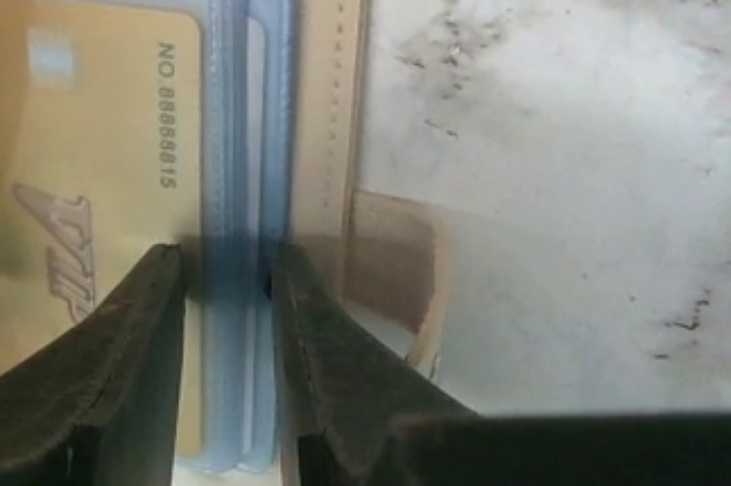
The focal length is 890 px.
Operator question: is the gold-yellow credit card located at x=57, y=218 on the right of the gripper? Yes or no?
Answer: No.
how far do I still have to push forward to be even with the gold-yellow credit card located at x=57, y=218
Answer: 0.013 m.
